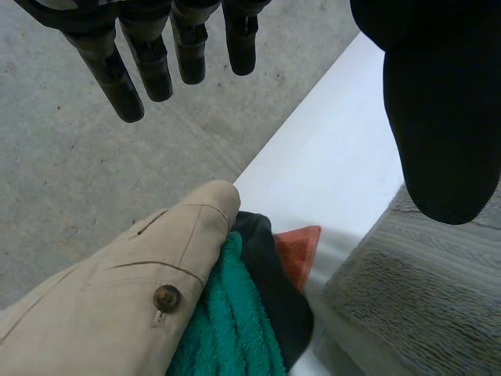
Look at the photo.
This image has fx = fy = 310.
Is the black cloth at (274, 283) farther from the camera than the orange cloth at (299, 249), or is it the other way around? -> The orange cloth.
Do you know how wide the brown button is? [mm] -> ~14 millimetres.
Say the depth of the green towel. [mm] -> ~192 millimetres.
